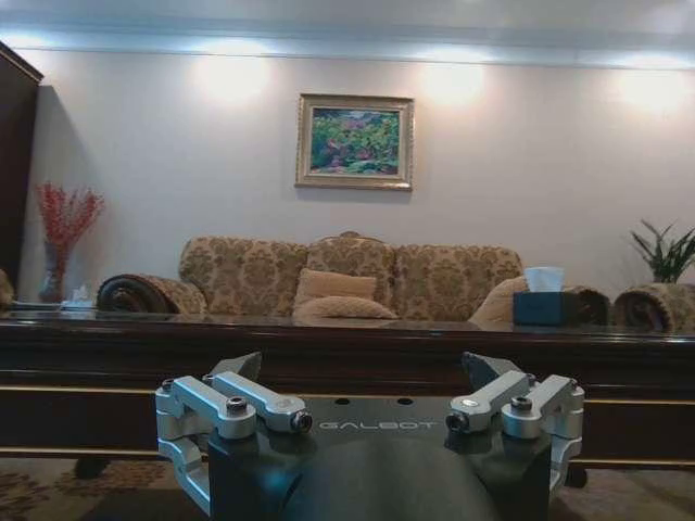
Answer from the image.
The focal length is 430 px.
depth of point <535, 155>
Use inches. 117.7
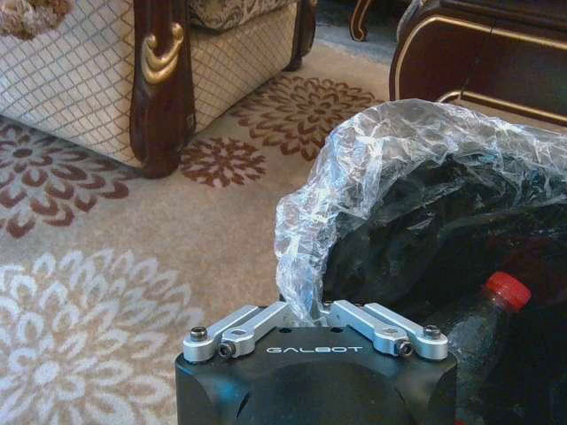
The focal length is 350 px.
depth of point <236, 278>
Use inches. 25.2
